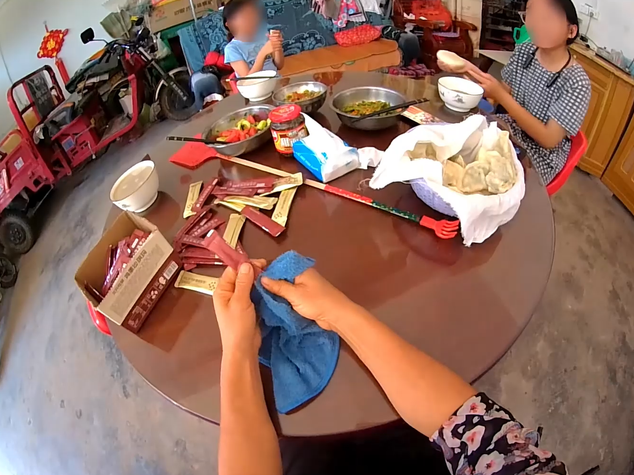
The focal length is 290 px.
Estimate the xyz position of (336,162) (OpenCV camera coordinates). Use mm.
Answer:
(37, -147, 556)

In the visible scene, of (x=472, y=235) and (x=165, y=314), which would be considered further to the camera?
(x=165, y=314)

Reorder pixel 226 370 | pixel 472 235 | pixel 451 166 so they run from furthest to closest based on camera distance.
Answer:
1. pixel 451 166
2. pixel 472 235
3. pixel 226 370

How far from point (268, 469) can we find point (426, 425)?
196 mm

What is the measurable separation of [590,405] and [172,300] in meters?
1.317

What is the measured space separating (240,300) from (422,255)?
14.45 inches

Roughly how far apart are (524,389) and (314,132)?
1.022 metres

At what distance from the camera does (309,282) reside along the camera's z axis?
1.163 feet

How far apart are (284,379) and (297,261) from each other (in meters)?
0.156

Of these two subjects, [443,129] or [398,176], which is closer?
[398,176]

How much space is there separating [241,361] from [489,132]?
58.6 cm

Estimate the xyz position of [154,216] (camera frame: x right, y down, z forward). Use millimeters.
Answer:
(-412, -59, 655)

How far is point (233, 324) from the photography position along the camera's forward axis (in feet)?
1.075

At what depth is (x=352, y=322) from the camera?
0.330m

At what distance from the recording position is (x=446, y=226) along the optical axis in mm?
460

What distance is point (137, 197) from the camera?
0.589 meters

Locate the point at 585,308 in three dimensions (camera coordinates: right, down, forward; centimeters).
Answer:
(106.0, 26.1, 75.4)

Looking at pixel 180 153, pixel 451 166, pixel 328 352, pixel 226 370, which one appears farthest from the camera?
pixel 180 153

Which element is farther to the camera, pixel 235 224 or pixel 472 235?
pixel 235 224

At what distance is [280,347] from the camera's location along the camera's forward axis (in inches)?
14.90

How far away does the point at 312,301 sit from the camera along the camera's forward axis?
1.131 feet

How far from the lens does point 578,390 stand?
0.598 meters

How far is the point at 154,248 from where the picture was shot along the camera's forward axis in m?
0.431
